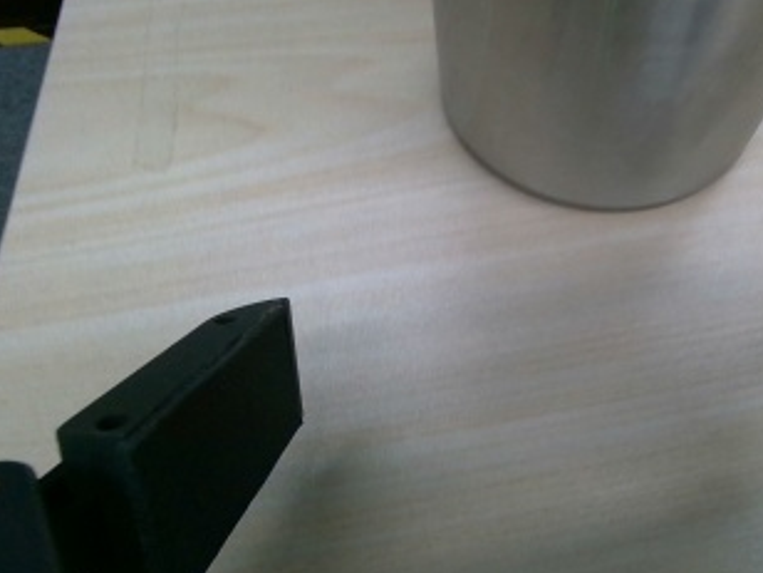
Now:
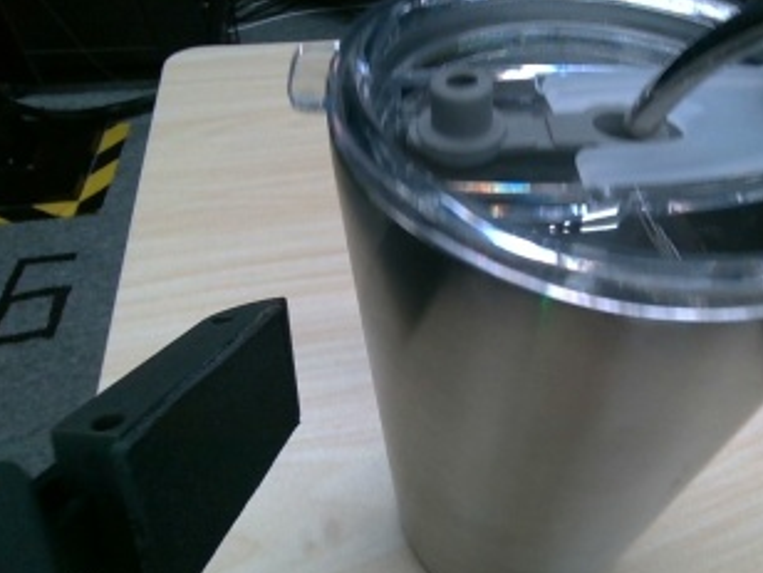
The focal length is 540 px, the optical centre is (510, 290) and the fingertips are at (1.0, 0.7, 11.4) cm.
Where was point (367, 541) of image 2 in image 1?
[403, 134]
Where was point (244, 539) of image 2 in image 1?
[246, 124]
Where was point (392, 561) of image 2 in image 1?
[435, 154]
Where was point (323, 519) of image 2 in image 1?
[346, 111]
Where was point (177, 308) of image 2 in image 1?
out of view
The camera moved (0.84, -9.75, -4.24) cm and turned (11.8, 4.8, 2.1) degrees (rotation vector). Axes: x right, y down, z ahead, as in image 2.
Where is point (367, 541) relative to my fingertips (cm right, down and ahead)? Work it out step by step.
Same point in image 1: (403, 134)
Lens distortion: small
With the camera's turn undone = (403, 134) rotated by (-11.8, -4.8, -2.1) degrees = (356, 252)
Parallax in y = 252 - 541 = -289 px
Pixels from centre = 252 - 290 = -38 px
Depth = (focal length × move down - pixels from centre × move ahead) / parallax = (540 × (-9.75) - (-38) × (-4.24)) / (-289) = (-5265 - 161.12) / (-289) = -5426.12 / (-289) = 18.8 cm
Right of the camera = (x - centre x) × depth / focal length = (367 - 510) × 18.8 / 540 = -5.0 cm
Down from the camera = (y - centre y) × depth / focal length = (541 - 290) × 18.8 / 540 = 8.7 cm
Offset = (right, down, depth) - fingertips = (-5.0, 8.7, 18.8) - (1.0, 0.7, 11.4) = (-6.0, 8.0, 7.4) cm
Between the fingers? no
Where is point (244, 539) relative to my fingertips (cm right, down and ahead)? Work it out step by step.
Same point in image 1: (246, 124)
Lens distortion: small
With the camera's turn undone = (246, 124) rotated by (-11.8, -4.8, -2.1) degrees = (195, 246)
Parallax in y = 246 - 539 = -293 px
Pixels from centre = 246 - 290 = -44 px
Depth = (focal length × move down - pixels from centre × move ahead) / parallax = (540 × (-9.75) - (-44) × (-4.24)) / (-293) = (-5265 - 186.56) / (-293) = -5451.56 / (-293) = 18.6 cm
Right of the camera ≈ -9.3 cm
Down from the camera ≈ 8.7 cm
Offset = (right, down, depth) - fingertips = (-9.3, 8.7, 18.6) - (1.0, 0.7, 11.4) = (-10.3, 8.0, 7.2) cm
Between the fingers? no
